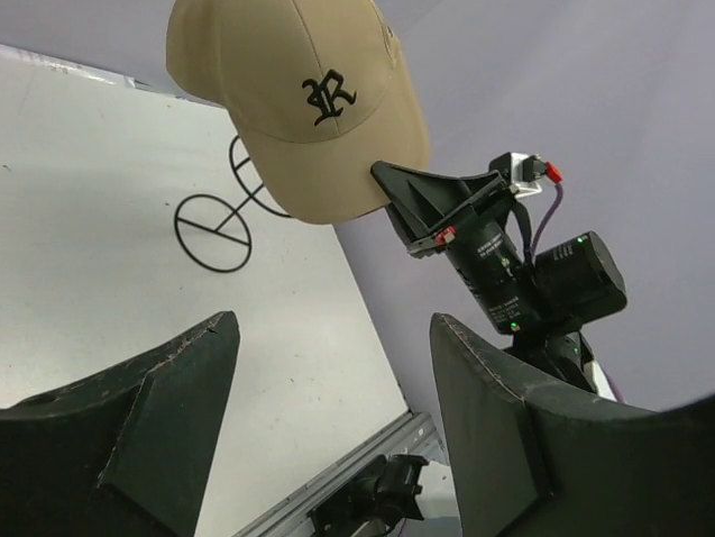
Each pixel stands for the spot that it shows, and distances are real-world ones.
the spot at (x=372, y=143) / the spot at (x=467, y=132) distance - 52.0 centimetres
3D dist the spot at (x=243, y=490) to the spot at (x=364, y=289) - 53.2 centimetres
the spot at (x=504, y=220) distance from the spot at (x=73, y=355) - 50.2 centimetres
range to the spot at (x=372, y=143) - 39.6 centimetres
the spot at (x=504, y=220) range from camera - 41.0 centimetres
